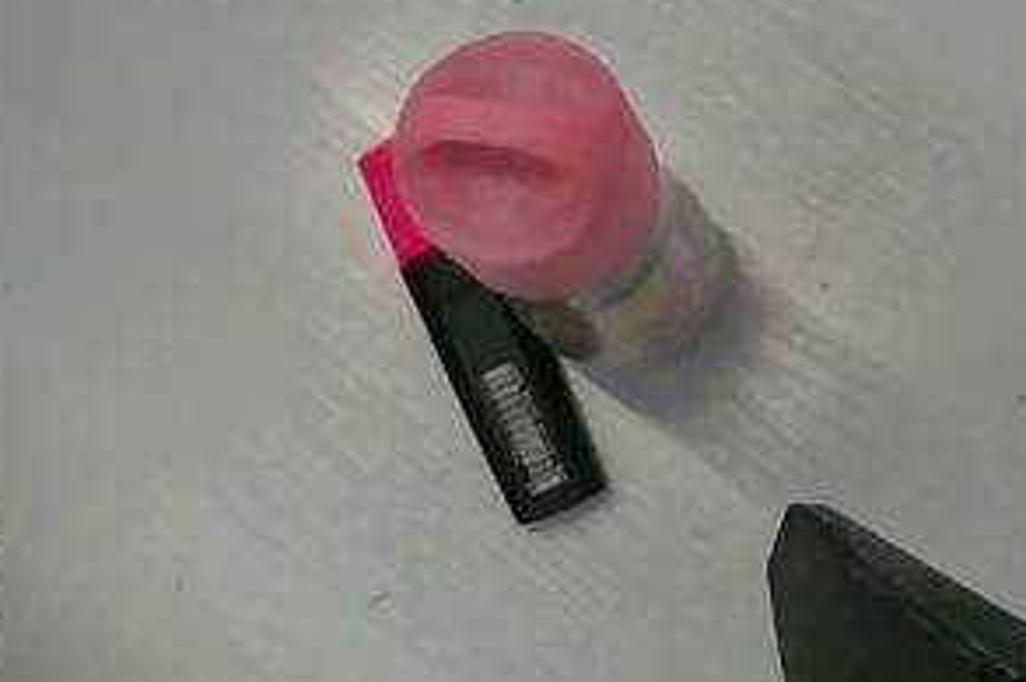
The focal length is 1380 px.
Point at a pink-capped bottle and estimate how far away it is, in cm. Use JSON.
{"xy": [530, 173], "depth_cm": 22.2}
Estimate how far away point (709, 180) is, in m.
0.342
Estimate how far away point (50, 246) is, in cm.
40.0
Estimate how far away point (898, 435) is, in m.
0.320
